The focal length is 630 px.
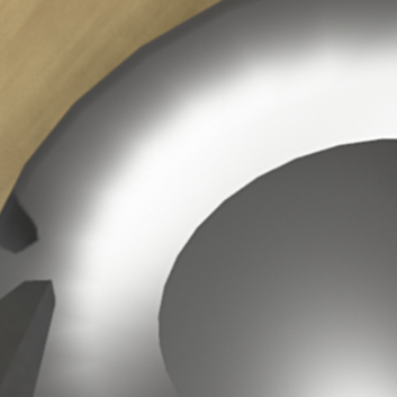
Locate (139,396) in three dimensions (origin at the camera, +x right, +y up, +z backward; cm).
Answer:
(-1.9, -6.3, -20.0)

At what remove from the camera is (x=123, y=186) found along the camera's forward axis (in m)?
0.156

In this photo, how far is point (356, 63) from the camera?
140 millimetres

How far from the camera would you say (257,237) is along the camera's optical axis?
0.572 feet

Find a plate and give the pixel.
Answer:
[348,209]

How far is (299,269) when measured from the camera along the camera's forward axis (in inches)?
7.07

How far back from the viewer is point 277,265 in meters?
0.179

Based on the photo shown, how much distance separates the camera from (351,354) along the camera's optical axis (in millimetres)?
195

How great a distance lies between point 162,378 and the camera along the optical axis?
0.657 ft

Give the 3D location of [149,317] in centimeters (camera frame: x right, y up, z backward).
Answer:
(-1.5, -3.6, -18.8)

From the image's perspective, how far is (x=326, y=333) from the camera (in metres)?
0.191
